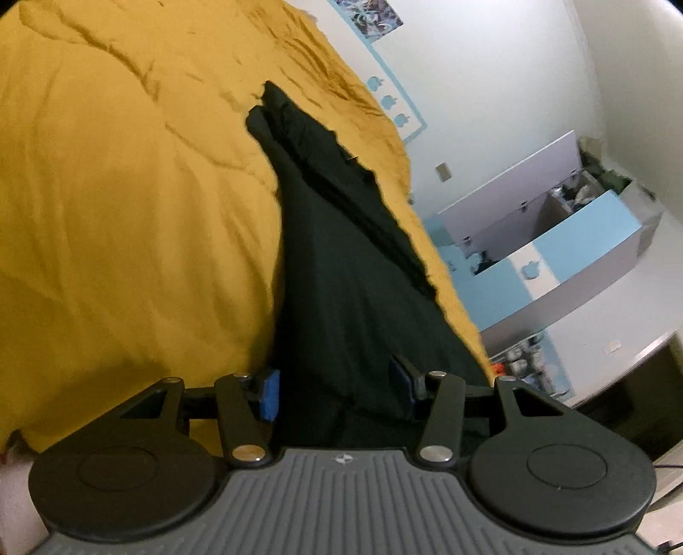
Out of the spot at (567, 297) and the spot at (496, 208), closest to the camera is the spot at (567, 297).
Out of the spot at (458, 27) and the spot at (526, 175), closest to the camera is the spot at (458, 27).
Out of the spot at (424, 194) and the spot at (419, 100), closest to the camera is the spot at (419, 100).
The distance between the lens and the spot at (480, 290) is 2.2m.
